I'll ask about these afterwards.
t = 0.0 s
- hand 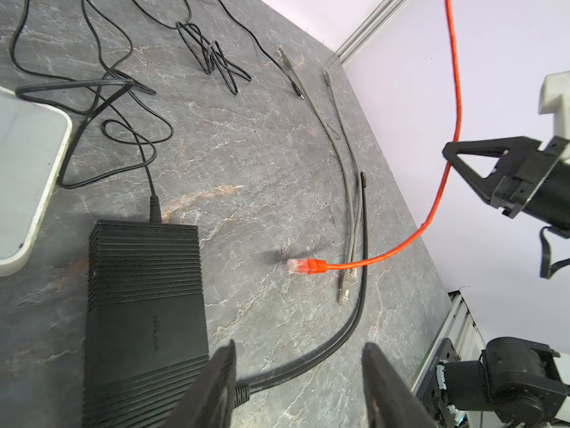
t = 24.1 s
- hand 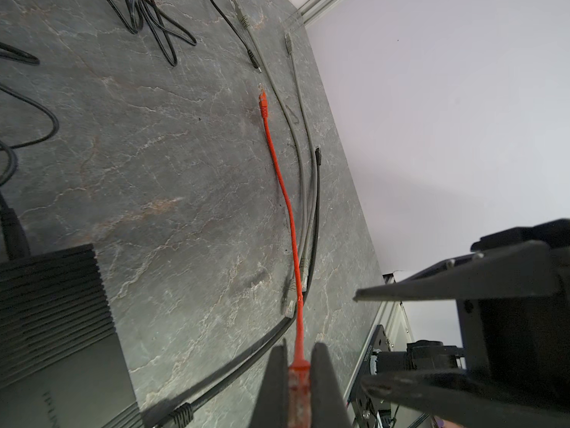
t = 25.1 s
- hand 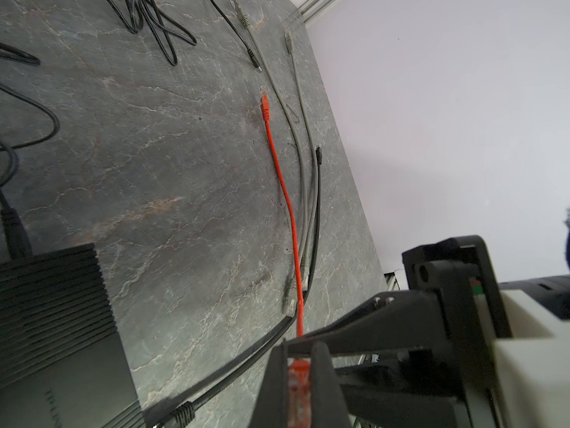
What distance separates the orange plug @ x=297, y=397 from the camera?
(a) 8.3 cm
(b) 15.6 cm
a
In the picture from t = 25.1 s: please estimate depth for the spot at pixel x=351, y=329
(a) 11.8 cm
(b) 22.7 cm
a
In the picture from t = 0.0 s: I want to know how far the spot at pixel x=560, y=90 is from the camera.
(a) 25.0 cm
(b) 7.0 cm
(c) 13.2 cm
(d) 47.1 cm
a
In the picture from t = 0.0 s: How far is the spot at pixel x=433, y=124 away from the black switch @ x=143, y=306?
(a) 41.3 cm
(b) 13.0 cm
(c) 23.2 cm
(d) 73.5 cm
d
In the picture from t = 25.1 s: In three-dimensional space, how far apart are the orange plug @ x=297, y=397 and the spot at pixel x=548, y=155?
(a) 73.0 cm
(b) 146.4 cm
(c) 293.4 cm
a
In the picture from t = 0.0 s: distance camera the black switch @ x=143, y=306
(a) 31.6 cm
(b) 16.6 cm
b
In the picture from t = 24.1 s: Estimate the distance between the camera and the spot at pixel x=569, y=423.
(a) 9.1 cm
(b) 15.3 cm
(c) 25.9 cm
a
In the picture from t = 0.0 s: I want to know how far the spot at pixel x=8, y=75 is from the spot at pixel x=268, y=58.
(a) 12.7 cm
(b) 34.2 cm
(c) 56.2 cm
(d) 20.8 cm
b
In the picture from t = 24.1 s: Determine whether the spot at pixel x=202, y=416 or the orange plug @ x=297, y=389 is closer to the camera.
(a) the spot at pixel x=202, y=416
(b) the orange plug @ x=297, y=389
b
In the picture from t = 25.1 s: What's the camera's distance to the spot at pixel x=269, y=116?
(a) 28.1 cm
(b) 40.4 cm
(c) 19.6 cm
b
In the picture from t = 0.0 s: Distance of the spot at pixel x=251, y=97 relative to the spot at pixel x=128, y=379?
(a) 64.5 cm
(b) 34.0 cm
b
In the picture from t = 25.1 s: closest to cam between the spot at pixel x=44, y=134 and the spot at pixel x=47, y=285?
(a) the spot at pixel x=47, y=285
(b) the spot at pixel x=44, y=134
a
